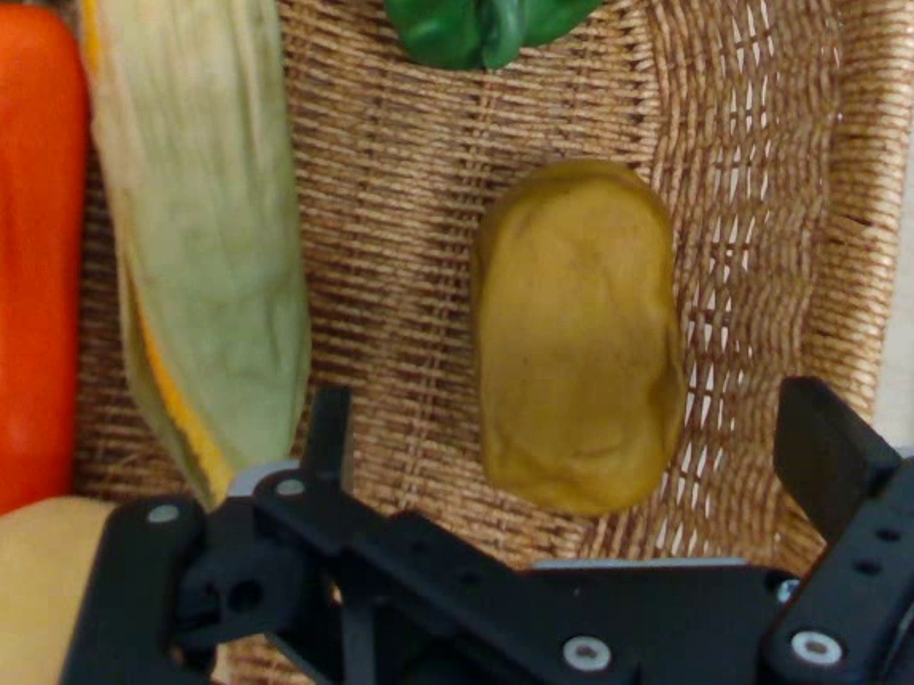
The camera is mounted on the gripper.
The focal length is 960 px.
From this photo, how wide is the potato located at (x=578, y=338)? Edge to edge, the potato located at (x=578, y=338) spans 51 mm.
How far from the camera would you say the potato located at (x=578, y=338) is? Looking through the camera, the potato located at (x=578, y=338) is about 237 mm away.
